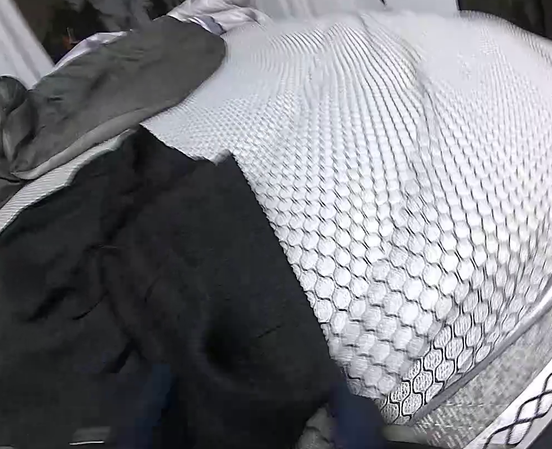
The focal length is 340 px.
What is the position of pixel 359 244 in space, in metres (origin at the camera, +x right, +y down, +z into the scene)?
(0.043, 0.010, 0.175)

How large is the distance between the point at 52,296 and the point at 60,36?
4.051m

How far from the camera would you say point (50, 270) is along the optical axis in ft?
0.770

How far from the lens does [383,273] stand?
158 mm

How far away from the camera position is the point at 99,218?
0.864 feet

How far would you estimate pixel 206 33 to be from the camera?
0.950 m

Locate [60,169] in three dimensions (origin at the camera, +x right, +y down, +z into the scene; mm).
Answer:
(-430, -129, 596)

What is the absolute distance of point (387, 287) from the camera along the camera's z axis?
152 mm

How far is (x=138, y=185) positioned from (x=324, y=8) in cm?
229.7

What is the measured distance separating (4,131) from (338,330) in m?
0.947

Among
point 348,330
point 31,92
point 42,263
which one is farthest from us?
point 31,92

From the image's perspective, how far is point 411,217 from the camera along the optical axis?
0.176 m

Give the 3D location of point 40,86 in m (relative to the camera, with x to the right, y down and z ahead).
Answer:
(-0.734, -0.488, 0.859)

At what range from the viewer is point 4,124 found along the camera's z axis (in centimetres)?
67.1

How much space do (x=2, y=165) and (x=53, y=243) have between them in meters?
0.650

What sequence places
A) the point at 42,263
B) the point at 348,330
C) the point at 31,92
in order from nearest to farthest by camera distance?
1. the point at 348,330
2. the point at 42,263
3. the point at 31,92

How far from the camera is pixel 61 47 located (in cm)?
280.5

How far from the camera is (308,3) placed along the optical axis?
200.4 centimetres

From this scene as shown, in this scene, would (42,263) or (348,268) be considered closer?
(348,268)

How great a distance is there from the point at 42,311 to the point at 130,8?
176.08 inches

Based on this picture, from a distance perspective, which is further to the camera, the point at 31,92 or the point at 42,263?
the point at 31,92

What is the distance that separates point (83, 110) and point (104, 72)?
0.940 feet
